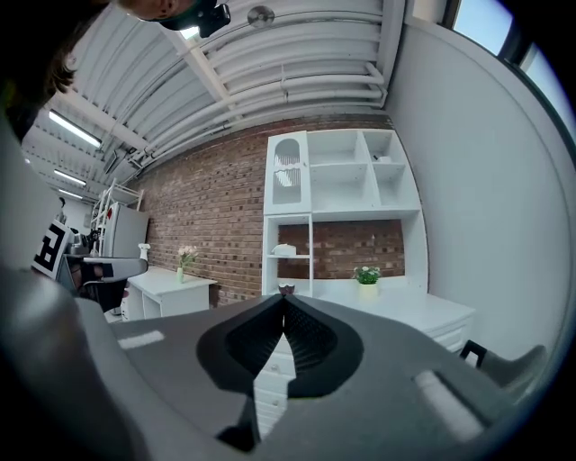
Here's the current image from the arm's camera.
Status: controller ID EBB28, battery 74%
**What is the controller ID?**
The controller ID is EBB28.

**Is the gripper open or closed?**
Looks closed

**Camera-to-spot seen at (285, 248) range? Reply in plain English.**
It's 76.1 cm away.

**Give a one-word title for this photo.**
Workspace

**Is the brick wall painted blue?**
No, it's brownish red

